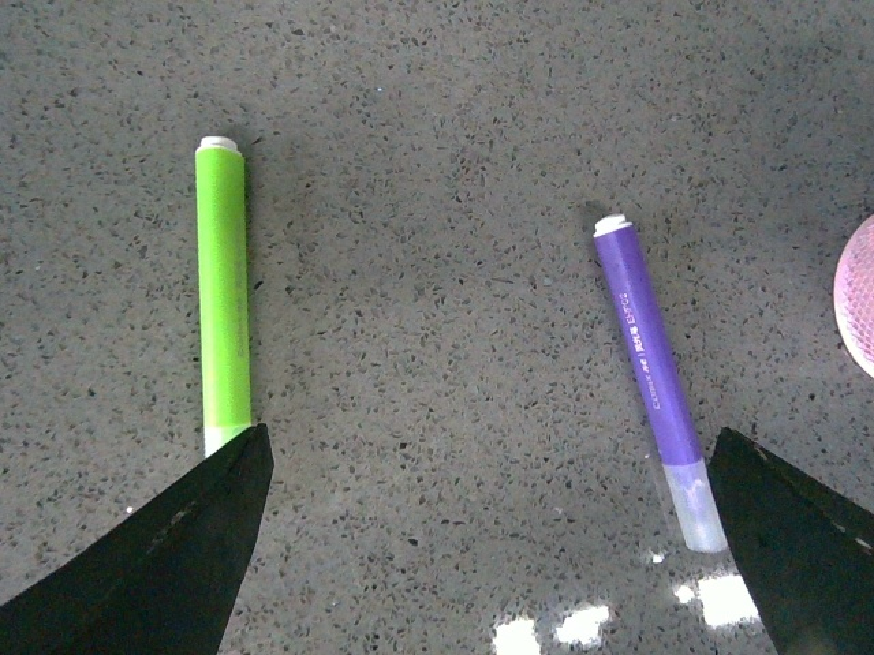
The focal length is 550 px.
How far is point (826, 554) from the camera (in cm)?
7.4
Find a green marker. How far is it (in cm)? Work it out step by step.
Pixel: (220, 167)
Edge pixels: (200, 296), (247, 295)
Size in the image = √((247 - 200)² + (296 - 295)²) = 47 px
Physical size ≈ 1.5 cm
Distance = focal length × physical size / size in the image = 550 × 1.5 / 47 = 17.6 cm
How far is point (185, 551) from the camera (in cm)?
7.1
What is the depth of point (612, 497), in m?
0.210
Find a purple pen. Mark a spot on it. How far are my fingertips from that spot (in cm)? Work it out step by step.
Where the fingertips would meet: pixel (484, 450), depth ≈ 10.2 cm
Purple pen: pixel (623, 262), depth ≈ 20.1 cm
Forward = object depth - fingertip depth = 20.1 - 10.2 = 9.9 cm
Right of the fingertips ≈ 6.0 cm
Down from the fingertips ≈ -4.8 cm
Total distance = √(forward² + right² + down²) = √(9.9² + 6.0² + (-4.8)²) = 12.5 cm
